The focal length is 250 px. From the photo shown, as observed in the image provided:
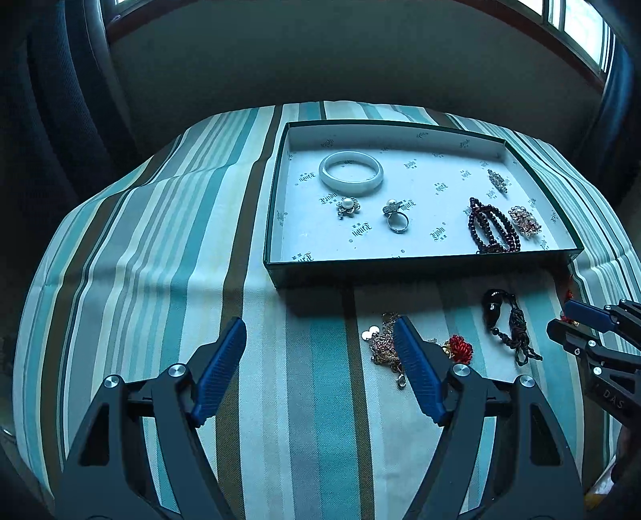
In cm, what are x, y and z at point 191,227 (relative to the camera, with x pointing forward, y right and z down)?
(22.2, -12.9, -3.2)

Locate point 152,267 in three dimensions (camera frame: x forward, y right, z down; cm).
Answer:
(19.3, -15.7, 0.8)

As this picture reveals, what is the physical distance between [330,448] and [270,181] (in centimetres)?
25.2

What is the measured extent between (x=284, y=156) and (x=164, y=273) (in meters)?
0.17

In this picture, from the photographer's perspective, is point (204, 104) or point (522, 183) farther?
point (204, 104)

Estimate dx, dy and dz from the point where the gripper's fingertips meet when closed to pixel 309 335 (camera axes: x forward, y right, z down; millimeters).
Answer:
(30, -7, 17)

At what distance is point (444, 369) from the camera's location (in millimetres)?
74

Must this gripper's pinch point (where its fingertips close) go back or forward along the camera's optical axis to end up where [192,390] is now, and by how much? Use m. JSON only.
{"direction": "back", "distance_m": 0.065}

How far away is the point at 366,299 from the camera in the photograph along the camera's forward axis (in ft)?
0.57

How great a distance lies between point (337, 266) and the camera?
15.4cm

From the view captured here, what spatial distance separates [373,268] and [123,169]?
31.71 inches

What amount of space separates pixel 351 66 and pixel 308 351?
0.70m

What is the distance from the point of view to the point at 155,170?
35.3 centimetres

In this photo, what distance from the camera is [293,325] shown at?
0.541 ft

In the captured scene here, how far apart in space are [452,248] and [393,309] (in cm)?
8.4

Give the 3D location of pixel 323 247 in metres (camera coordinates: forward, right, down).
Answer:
(0.200, 0.003, -0.009)

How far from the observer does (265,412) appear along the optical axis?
0.430 feet

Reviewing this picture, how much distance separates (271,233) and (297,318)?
0.207 ft

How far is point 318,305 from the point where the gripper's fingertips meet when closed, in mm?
43

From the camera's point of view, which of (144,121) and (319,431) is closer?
(319,431)

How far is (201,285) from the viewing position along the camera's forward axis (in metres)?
0.18

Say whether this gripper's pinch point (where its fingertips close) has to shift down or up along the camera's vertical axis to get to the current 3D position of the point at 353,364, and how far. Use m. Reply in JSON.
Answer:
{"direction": "down", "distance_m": 0.033}

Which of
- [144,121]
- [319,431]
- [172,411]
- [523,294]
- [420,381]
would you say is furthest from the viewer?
[144,121]

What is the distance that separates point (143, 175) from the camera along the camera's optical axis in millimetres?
354

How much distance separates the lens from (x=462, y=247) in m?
0.20

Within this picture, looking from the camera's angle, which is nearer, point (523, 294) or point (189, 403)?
point (189, 403)

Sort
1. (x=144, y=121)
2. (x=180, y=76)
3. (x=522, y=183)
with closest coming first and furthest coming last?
(x=522, y=183) < (x=180, y=76) < (x=144, y=121)
